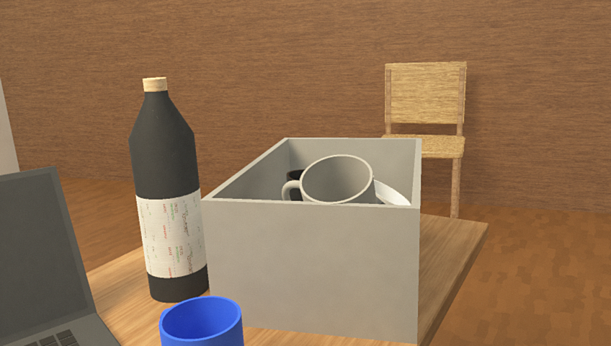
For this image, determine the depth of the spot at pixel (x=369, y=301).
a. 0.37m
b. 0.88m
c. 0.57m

c

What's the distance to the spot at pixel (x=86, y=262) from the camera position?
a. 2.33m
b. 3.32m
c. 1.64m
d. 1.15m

a

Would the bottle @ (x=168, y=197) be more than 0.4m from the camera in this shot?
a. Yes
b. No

a

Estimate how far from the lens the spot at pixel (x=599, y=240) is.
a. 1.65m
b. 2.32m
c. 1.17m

b

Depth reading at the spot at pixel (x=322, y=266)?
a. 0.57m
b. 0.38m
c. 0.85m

a

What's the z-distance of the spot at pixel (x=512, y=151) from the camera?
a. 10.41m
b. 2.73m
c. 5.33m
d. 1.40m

b

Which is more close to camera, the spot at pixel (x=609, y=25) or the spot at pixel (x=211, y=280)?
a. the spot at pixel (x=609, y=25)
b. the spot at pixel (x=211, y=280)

b

